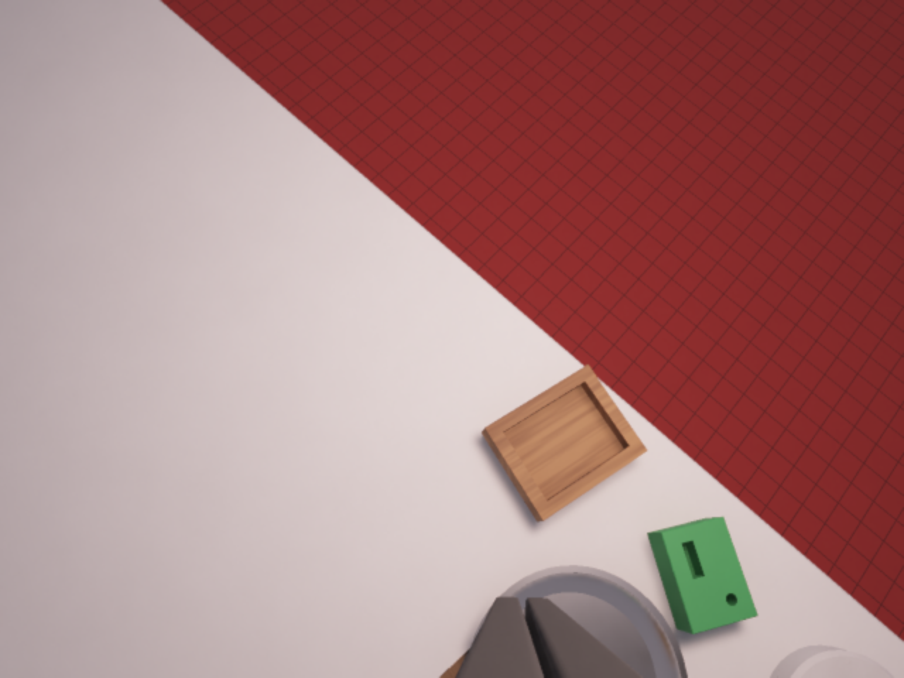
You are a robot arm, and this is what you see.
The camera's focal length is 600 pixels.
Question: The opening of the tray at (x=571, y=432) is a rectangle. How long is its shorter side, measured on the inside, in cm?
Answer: 5 centimetres

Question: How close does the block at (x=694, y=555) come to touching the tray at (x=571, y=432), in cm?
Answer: 5 centimetres

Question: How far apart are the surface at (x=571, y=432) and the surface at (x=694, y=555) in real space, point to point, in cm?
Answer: 11 centimetres

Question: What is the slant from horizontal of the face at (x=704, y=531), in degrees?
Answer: 1°

